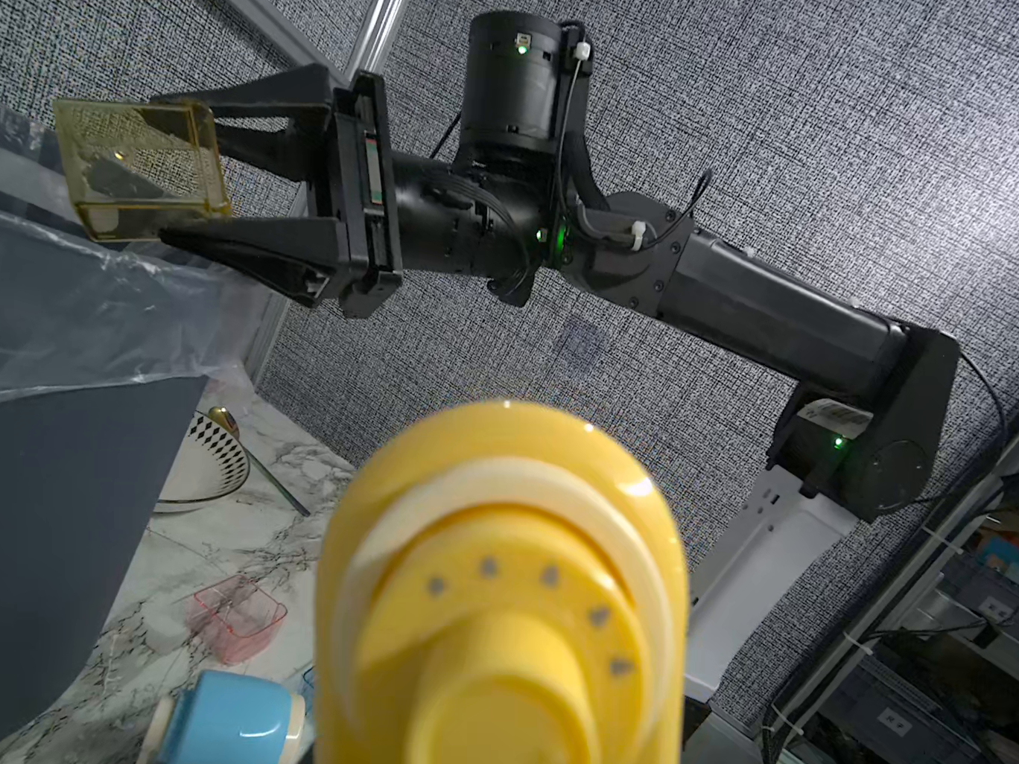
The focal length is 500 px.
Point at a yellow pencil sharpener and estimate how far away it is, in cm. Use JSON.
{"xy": [499, 617], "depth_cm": 5.7}
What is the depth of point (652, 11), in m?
0.64
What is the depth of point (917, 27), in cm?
56.9
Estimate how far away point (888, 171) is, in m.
0.59
